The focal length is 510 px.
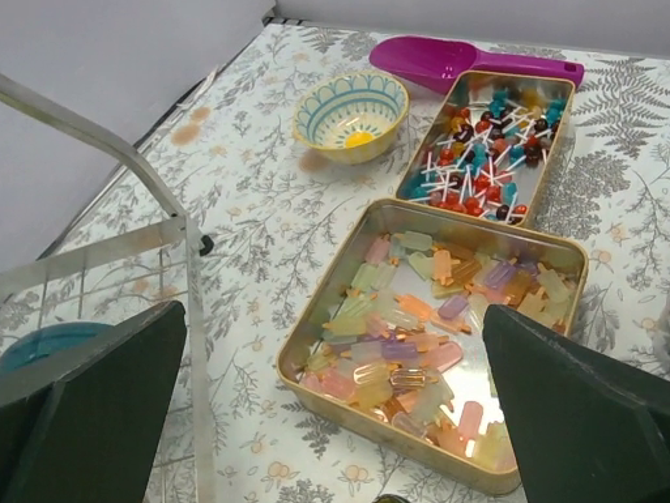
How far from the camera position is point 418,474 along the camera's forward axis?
0.36 metres

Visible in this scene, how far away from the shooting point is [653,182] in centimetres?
45.7

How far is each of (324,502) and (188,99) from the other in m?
0.58

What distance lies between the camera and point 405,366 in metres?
0.40

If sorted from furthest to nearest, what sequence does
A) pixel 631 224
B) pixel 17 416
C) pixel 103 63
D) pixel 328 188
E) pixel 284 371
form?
pixel 103 63 → pixel 328 188 → pixel 631 224 → pixel 284 371 → pixel 17 416

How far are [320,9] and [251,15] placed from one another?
0.11 metres

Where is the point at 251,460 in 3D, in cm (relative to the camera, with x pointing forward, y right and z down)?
(39.4, -6.4, 16.1)

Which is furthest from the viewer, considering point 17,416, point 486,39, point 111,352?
point 486,39

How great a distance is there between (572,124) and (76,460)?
1.791 feet

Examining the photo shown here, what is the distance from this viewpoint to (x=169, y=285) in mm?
515

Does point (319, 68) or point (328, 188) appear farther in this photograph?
point (319, 68)

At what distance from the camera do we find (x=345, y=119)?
1.916 ft

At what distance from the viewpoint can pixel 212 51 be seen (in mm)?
763

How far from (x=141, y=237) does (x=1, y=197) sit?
21.2 cm

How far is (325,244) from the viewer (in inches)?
19.87

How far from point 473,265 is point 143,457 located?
354 mm

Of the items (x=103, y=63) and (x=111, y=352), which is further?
(x=103, y=63)

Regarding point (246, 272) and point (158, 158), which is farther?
point (158, 158)

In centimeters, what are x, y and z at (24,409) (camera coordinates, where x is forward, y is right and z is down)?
(7.5, -4.6, 2.3)

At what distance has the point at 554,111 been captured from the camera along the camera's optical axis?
0.52 metres

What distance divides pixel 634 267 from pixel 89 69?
2.065ft

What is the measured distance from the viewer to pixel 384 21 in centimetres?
74.3

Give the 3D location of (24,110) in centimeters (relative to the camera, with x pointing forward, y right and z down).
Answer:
(37.9, -23.1, -10.5)
